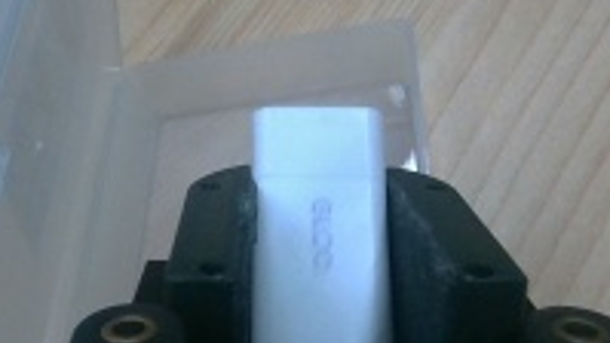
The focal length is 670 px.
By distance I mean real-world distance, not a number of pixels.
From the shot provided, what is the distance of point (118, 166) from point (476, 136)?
9.0 cm

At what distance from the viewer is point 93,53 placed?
5.71 inches

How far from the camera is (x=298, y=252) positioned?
3.65 inches

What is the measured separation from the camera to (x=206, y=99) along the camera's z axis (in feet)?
0.58

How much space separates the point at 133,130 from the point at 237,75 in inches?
1.32

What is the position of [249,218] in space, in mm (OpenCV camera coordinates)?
(-8, 7, 91)

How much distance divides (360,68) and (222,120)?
3.8 cm

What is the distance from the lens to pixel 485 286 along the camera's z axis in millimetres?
73

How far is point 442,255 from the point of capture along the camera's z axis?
0.255 feet

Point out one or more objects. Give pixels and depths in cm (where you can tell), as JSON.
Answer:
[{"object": "clear plastic case", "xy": [265, 68]}, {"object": "white oblong block", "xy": [323, 166], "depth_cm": 9.8}]

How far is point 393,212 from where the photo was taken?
3.78 inches

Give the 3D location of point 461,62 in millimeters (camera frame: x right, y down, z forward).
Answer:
(38, -27, 169)

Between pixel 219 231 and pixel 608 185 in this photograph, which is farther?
pixel 608 185

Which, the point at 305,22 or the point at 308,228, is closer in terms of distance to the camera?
the point at 308,228

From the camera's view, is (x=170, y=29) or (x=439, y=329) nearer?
(x=439, y=329)

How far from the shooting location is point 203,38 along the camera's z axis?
0.639 ft

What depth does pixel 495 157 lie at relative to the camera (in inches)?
6.00
